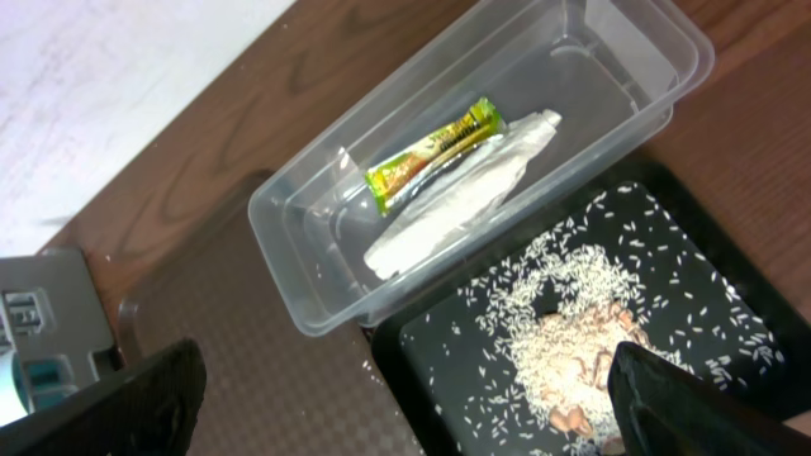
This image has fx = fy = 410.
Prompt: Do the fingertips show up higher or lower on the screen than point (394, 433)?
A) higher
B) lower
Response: A)

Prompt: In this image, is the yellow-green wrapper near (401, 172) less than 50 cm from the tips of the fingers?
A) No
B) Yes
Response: B)

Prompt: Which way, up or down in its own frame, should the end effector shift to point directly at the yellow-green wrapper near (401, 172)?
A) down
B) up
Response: A)

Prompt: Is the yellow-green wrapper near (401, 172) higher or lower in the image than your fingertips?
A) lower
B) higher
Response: B)

